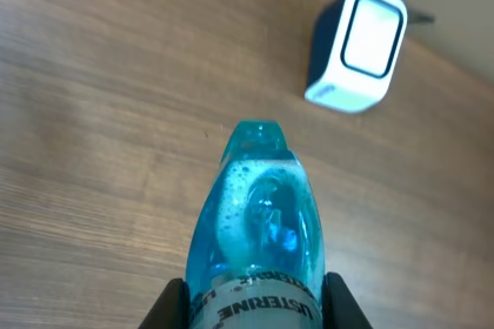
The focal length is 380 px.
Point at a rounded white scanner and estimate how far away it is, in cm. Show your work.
Pixel: (359, 28)
Opposite edges: (314, 34), (396, 59)
Apparent size = sqrt((396 - 314)**2 + (59 - 34)**2) = 86 px
Actual size ~ 10.0 cm
Depth = focal length * actual size / apparent size = 380 * 10.0 / 86 = 44.2 cm
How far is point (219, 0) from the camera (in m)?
0.432
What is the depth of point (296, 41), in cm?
47.4
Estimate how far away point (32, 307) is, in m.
0.321
